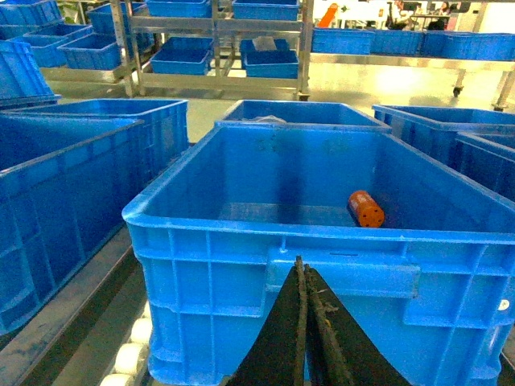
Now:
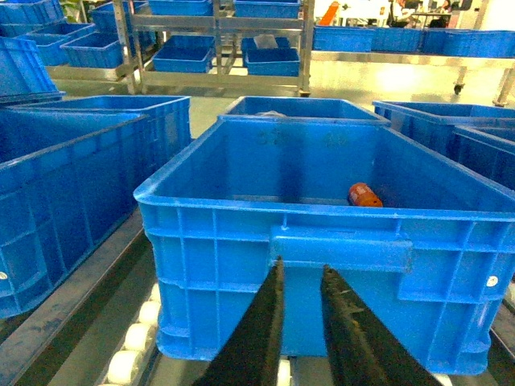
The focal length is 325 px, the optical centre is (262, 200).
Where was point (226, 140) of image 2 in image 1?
[223, 147]
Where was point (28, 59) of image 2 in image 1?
[22, 62]
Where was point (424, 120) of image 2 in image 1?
[425, 126]
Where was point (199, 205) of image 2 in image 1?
[191, 227]
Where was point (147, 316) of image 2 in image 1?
[140, 335]
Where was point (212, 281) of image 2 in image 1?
[206, 304]
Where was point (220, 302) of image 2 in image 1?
[214, 327]
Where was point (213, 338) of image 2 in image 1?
[208, 363]
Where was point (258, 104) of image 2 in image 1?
[257, 108]
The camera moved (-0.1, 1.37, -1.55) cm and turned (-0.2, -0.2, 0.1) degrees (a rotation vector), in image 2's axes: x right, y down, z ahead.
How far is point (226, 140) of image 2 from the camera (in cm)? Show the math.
Match in image 1: (223, 147)
Lens distortion: small
With the camera's turn undone = (223, 147) rotated by (0.2, 0.2, -0.1) degrees = (224, 146)
Disparity in y = 146 - 140 = 6 px, too small to triangulate
Depth by eye: about 62.6 cm
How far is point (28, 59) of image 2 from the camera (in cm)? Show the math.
Match in image 1: (22, 62)
Lens distortion: small
With the camera's turn undone = (22, 62) rotated by (0.2, 0.2, -0.1) degrees = (23, 61)
Disparity in x = 23 - 28 = -5 px, too small to triangulate
Depth by eye: about 97.2 cm
